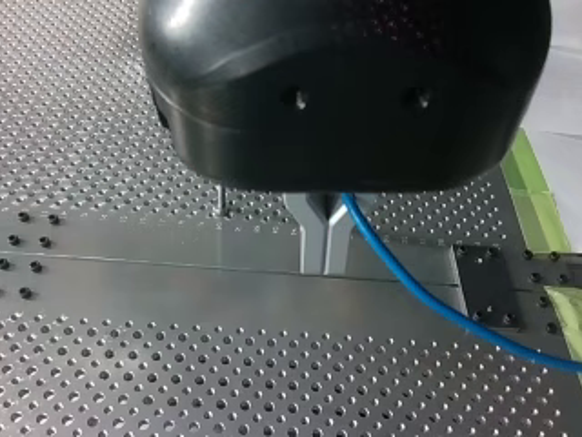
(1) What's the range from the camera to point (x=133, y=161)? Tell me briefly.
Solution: The distance between the lens and point (x=133, y=161) is 63.3cm.
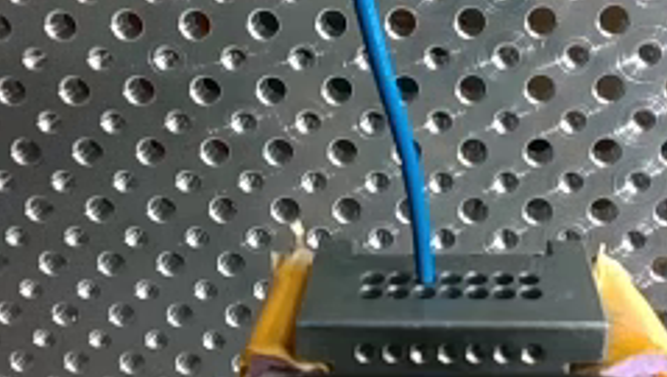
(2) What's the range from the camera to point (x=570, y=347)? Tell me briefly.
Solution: The distance between the lens and point (x=570, y=347) is 10.2cm.
